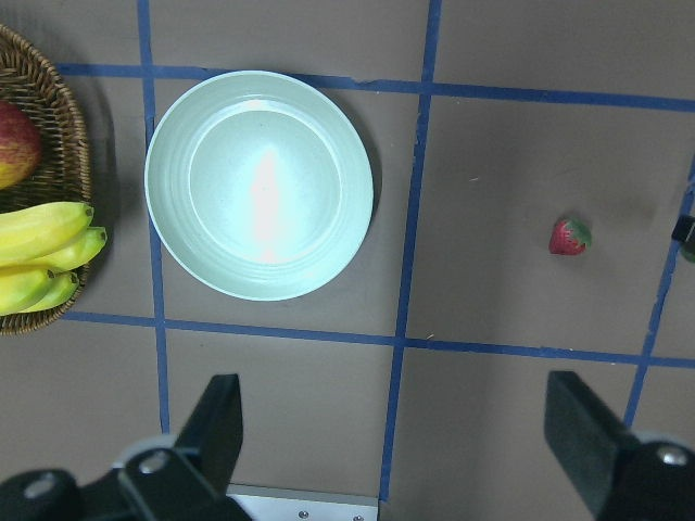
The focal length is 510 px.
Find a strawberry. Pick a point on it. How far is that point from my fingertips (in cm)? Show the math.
Where the fingertips would meet: pixel (392, 382), depth ≈ 15.9 cm
Strawberry: pixel (570, 239), depth ≈ 42.6 cm
Ahead = object depth − fingertip depth = 42.6 − 15.9 = 26.7 cm
Right of the fingertips ≈ 16.8 cm
Down from the fingertips ≈ -5.5 cm
Distance = √(ahead² + right² + down²) = √(26.7² + 16.8² + (-5.5)²) = 32.0 cm
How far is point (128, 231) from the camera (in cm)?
47.1
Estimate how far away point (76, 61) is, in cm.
42.7
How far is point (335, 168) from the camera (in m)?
0.438
